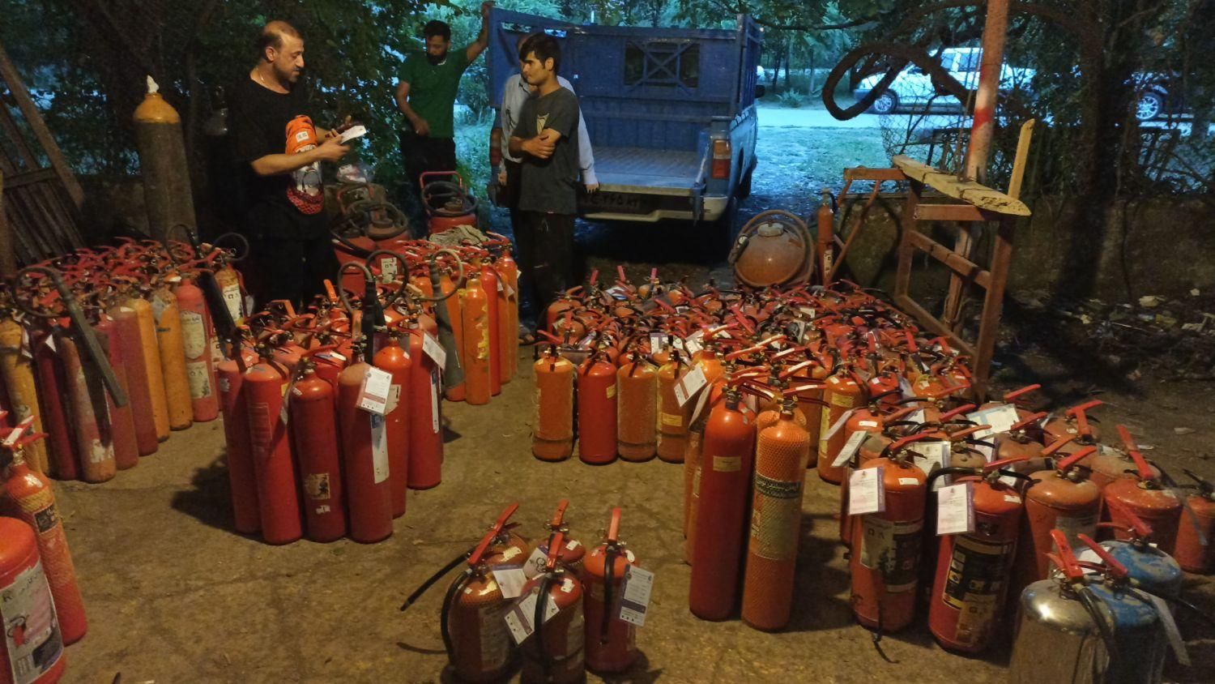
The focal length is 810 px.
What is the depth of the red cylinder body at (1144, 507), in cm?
294.1
